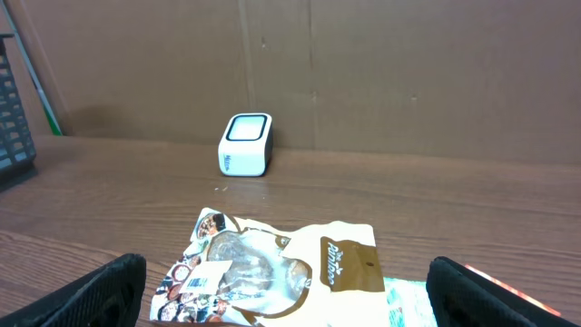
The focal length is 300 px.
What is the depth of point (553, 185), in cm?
45.7
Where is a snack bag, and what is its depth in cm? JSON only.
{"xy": [257, 275], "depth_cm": 30.6}
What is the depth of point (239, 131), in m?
0.578
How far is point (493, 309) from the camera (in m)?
0.066
